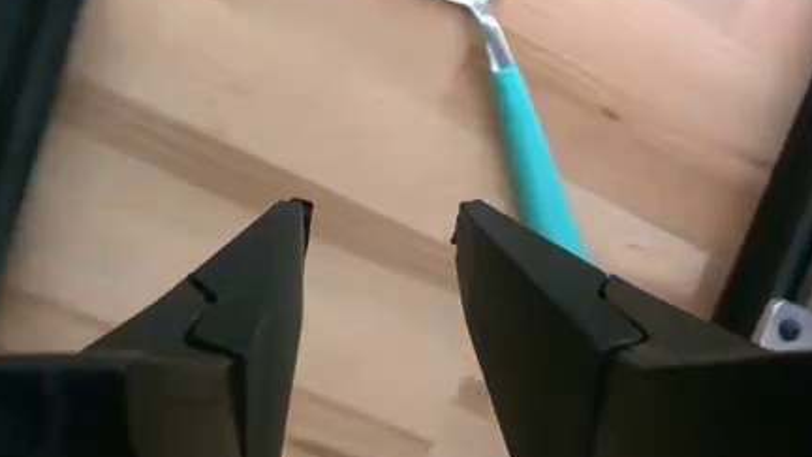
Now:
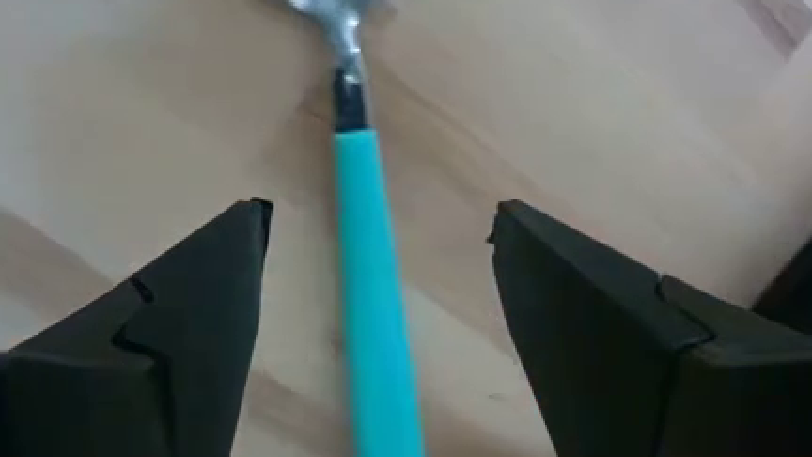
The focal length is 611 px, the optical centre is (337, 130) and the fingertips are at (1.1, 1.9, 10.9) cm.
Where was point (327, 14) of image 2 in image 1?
[470, 1]
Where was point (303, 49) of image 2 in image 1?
[458, 27]
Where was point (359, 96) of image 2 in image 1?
[503, 48]
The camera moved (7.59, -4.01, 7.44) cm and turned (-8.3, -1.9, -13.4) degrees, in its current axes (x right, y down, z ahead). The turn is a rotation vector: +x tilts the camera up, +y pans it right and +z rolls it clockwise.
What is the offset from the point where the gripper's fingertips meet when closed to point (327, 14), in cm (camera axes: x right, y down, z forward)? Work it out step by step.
Match in image 1: (470, 1)
Lens distortion: small
Corrected for the turn = (470, 1) rotated by (8.3, 1.9, 13.4) degrees = (535, -57)
Shift in x = 535 - 327 = 208 px
Pixels from centre = 535 - 337 = 198 px
Depth = (focal length × move right - pixels from centre × move ahead) / shift = (611 × 7.59 - 198 × 7.44) / 208 = (4637.49 - 1473.12) / 208 = 3164.37 / 208 = 15.2 cm
Right of the camera = (x - centre x) × depth / focal length = (327 - 337) × 15.2 / 611 = -0.2 cm
Down from the camera = (y - centre y) × depth / focal length = (14 - 130) × 15.2 / 611 = -2.9 cm
Offset = (right, down, depth) - fingertips = (-0.2, -2.9, 15.2) - (1.1, 1.9, 10.9) = (-1.3, -4.8, 4.3) cm
Between the fingers? no
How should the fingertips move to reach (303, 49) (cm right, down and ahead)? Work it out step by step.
Match in image 1: (458, 27)
Lens distortion: small
Corrected for the turn = (458, 27) rotated by (8.3, 1.9, 13.4) degrees = (515, -32)
Shift in x = 515 - 303 = 212 px
Pixels from centre = 515 - 337 = 178 px
Depth = (focal length × move right - pixels from centre × move ahead) / shift = (611 × 7.59 - 178 × 7.44) / 212 = (4637.49 - 1324.32) / 212 = 3313.17 / 212 = 15.6 cm
Right of the camera = (x - centre x) × depth / focal length = (303 - 337) × 15.6 / 611 = -0.9 cm
Down from the camera = (y - centre y) × depth / focal length = (49 - 130) × 15.6 / 611 = -2.1 cm
Offset = (right, down, depth) - fingertips = (-0.9, -2.1, 15.6) - (1.1, 1.9, 10.9) = (-2.0, -4.0, 4.7) cm
Between the fingers? no
